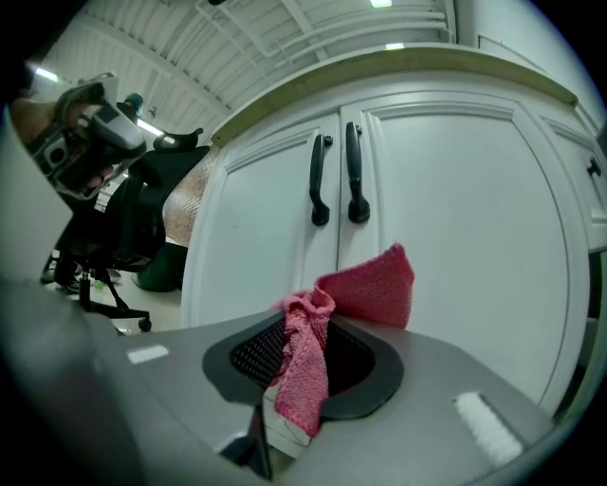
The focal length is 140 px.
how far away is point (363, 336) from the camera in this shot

roughly 6.7 cm

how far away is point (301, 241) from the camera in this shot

roughly 14.0 cm

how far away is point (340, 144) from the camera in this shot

roughly 14.6 cm

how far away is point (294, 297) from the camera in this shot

roughly 10.3 cm

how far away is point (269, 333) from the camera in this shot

roughly 7.9 cm

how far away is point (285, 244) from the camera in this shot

roughly 15.0 cm

